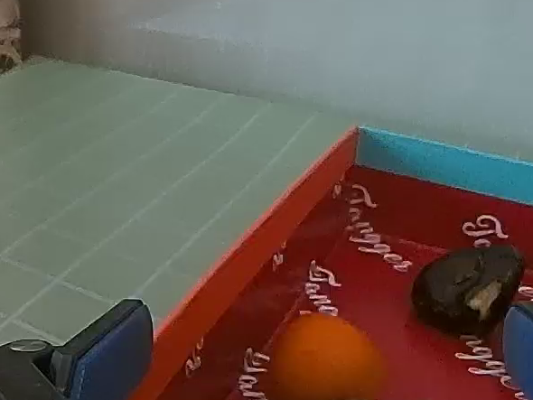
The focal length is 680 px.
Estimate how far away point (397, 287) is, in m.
0.31
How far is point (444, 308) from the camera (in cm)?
27.3
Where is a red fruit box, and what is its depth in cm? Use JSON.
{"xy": [342, 244], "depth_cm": 33.7}
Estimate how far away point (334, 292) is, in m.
0.30
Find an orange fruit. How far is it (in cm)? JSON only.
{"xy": [322, 358], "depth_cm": 21.4}
